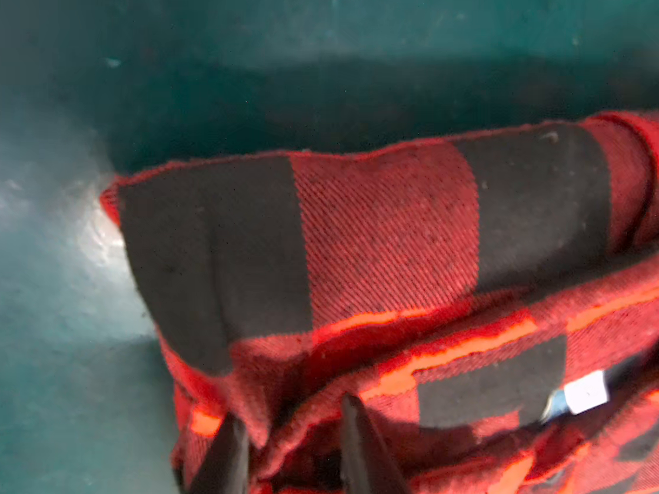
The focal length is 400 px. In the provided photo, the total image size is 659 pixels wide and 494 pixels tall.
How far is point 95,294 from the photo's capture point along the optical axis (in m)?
0.101

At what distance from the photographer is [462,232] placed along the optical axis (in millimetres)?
82

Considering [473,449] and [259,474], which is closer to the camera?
[259,474]

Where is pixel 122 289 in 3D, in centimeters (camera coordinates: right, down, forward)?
(-5.6, 1.0, 10.3)

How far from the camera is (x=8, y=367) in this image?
0.106 m

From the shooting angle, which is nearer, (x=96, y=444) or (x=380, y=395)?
(x=380, y=395)

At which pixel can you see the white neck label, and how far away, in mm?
(585, 392), 129 mm

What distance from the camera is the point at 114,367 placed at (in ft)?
0.391

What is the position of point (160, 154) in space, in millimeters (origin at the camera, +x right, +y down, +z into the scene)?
(-38, -20, 85)

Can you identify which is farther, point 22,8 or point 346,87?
point 346,87

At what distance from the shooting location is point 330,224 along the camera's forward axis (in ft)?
0.244

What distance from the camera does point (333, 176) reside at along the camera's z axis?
0.076 m

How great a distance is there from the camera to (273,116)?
8.9 centimetres

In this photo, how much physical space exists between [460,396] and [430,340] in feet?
0.070

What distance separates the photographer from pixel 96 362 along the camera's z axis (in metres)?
0.115

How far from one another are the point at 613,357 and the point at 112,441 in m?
0.158

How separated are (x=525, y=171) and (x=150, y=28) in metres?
0.080
